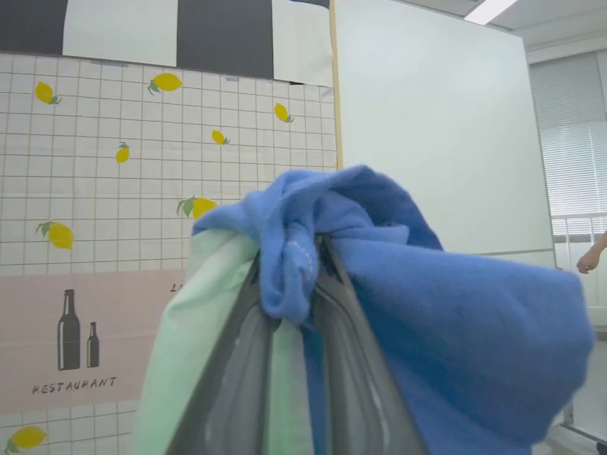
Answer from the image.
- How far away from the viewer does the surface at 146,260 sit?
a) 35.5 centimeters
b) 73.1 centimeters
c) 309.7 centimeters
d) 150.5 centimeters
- b
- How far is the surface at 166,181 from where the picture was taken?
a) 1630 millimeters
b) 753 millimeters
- b
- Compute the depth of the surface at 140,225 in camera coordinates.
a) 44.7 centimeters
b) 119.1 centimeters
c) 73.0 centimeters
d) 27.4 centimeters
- c
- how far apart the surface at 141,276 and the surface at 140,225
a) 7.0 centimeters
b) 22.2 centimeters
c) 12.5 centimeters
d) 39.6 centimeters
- c
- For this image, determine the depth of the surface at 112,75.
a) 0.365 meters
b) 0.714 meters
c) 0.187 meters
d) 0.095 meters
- b
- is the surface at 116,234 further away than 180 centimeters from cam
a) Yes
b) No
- b
